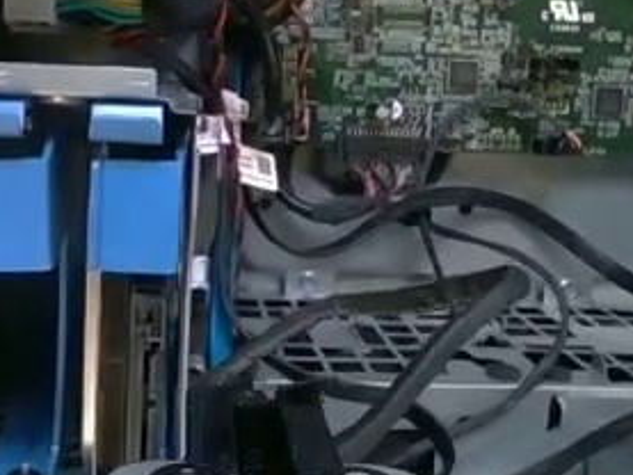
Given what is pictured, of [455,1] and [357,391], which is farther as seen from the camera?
[455,1]

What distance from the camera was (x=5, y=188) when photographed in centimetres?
19.6

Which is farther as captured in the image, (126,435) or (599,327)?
(599,327)

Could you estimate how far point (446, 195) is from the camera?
0.354 meters

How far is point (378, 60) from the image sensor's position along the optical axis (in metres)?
0.343

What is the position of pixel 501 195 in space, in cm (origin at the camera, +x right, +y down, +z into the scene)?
(7.1, -1.7, 36.8)

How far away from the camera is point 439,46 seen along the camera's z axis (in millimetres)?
346

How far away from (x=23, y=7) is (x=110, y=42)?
3.5 cm

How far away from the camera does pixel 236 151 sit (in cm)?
28.8

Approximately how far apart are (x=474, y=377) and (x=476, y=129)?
0.104 meters

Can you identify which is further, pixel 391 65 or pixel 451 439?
pixel 391 65

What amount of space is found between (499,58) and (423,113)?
35mm

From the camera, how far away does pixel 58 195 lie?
20.7 centimetres

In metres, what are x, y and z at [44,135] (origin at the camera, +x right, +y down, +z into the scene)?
(-0.064, -0.024, 0.205)

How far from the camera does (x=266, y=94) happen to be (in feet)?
0.896

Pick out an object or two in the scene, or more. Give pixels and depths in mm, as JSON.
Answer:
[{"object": "disk", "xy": [135, 375], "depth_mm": 219}]

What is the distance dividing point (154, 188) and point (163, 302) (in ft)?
0.095

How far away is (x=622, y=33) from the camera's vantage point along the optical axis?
0.359 metres
